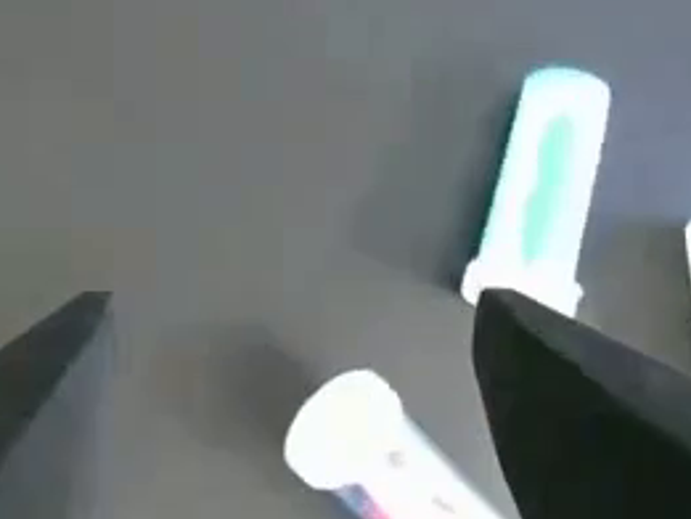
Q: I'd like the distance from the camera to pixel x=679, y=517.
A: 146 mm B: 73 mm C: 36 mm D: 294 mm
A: B
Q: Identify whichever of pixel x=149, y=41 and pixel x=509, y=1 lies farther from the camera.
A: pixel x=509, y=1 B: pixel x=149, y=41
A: A
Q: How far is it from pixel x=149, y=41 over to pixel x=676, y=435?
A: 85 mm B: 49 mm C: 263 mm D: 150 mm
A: D
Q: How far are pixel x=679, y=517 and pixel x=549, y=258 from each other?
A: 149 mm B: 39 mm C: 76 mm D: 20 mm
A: A
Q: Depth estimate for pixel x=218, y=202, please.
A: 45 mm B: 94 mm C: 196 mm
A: C
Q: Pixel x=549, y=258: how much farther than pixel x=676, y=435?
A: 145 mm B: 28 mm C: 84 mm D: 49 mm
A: A
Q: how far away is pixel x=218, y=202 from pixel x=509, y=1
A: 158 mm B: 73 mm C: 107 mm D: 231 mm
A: C
